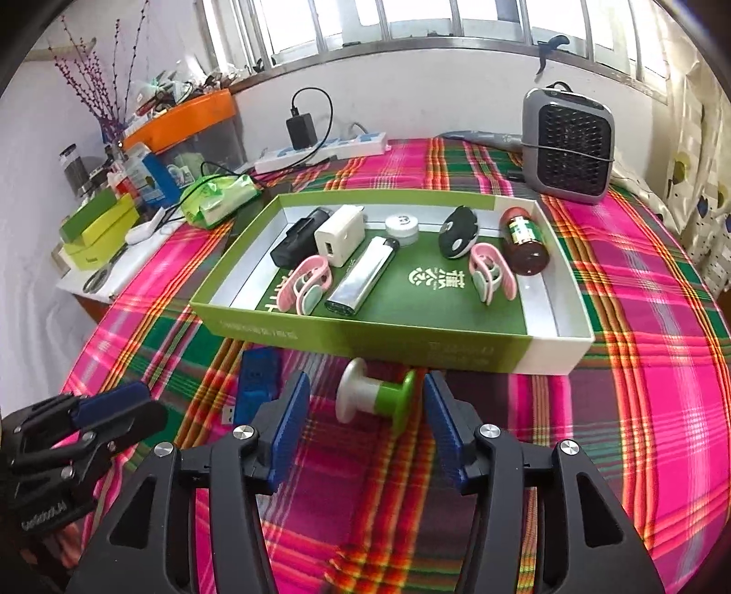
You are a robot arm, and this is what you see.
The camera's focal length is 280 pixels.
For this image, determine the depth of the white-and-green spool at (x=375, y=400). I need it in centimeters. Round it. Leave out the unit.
12
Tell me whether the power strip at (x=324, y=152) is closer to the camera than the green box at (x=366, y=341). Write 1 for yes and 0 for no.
0
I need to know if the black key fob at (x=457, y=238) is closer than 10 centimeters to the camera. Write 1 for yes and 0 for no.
0
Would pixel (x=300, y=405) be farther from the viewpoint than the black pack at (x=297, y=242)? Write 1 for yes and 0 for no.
0
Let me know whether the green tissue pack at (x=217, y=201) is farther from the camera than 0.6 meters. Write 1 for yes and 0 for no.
0
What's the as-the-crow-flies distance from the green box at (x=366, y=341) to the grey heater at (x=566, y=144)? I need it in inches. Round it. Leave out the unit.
12
